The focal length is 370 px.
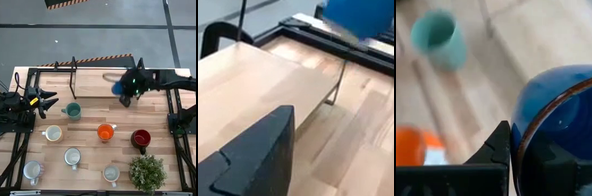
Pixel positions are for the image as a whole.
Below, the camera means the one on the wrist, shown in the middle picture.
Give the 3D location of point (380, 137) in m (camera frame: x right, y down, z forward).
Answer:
(0.133, 0.061, 0.572)

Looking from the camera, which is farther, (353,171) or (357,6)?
(353,171)

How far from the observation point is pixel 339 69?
74.3 cm

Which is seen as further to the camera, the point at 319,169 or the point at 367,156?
the point at 367,156

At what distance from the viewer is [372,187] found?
474mm

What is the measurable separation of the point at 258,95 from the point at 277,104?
0.103 feet

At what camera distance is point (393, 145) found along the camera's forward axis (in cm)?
56.0

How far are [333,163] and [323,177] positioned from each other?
0.032 meters

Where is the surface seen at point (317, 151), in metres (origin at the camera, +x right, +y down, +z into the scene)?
(0.031, 0.072, 0.514)

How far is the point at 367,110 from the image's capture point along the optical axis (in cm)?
63.1

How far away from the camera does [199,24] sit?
117.94 inches

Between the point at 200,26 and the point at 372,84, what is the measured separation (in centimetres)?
247.6

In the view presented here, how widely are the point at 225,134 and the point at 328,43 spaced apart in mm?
438

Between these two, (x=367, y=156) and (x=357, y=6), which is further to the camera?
(x=367, y=156)

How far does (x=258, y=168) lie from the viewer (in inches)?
2.77

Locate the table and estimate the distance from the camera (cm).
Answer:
(379, 128), 59.3 cm

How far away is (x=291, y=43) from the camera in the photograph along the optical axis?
80.3 cm

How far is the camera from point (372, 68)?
0.780 m
